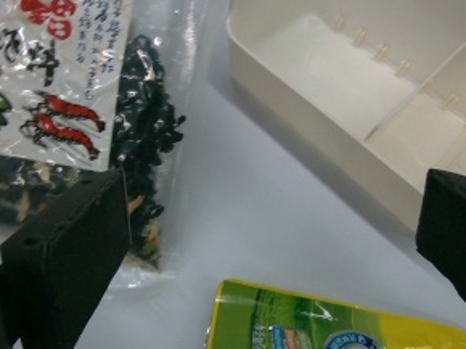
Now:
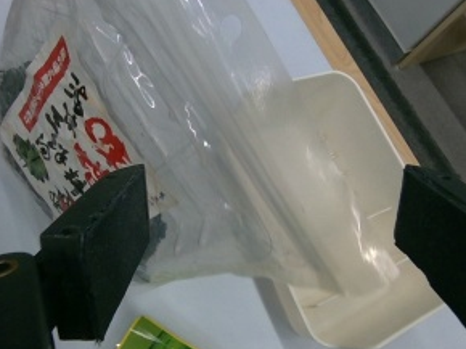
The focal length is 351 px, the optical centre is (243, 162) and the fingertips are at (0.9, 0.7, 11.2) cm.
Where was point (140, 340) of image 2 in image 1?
[235, 308]
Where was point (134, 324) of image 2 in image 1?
[219, 291]
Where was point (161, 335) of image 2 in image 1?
[260, 295]
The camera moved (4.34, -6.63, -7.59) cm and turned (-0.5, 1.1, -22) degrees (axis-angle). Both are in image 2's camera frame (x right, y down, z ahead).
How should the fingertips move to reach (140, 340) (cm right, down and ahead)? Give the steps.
Same point in image 1: (235, 308)
Lens distortion: small
With the camera's turn undone = (235, 308) rotated by (0.5, -1.1, 22) degrees = (175, 290)
Shift in y = 290 - 340 = -50 px
Pixels from centre = 290 - 162 = 128 px
Depth = (focal length · move down - pixels from centre · move ahead) / shift = (351 · (-6.63) - 128 · (-7.59)) / (-50) = (-2327.13 - (-971.52)) / (-50) = -1355.61 / (-50) = 27.1 cm
Right of the camera ≈ -8.1 cm
Down from the camera ≈ 13.8 cm
From the fingertips = (right, down, depth) - fingertips = (-8.1, 13.8, 27.1) - (0.9, 0.7, 11.2) = (-9.0, 13.1, 15.9) cm
If I closed now, would that point be between the fingertips? no
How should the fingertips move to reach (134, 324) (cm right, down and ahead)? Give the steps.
Same point in image 1: (219, 291)
Lens distortion: small
With the camera's turn undone = (219, 291) rotated by (0.5, -1.1, 22) degrees = (166, 268)
Shift in y = 268 - 324 = -56 px
Pixels from centre = 268 - 162 = 106 px
Depth = (focal length · move down - pixels from centre · move ahead) / shift = (351 · (-6.63) - 106 · (-7.59)) / (-56) = (-2327.13 - (-804.54)) / (-56) = -1522.59 / (-56) = 27.2 cm
Right of the camera = (x - centre x) · depth / focal length = (134 - 243) · 27.2 / 351 = -8.4 cm
Down from the camera = (y - centre y) · depth / focal length = (324 - 162) · 27.2 / 351 = 12.6 cm
From the fingertips = (right, down, depth) - fingertips = (-8.4, 12.6, 27.2) - (0.9, 0.7, 11.2) = (-9.3, 11.9, 16.0) cm
If I closed now, would that point be between the fingertips? no
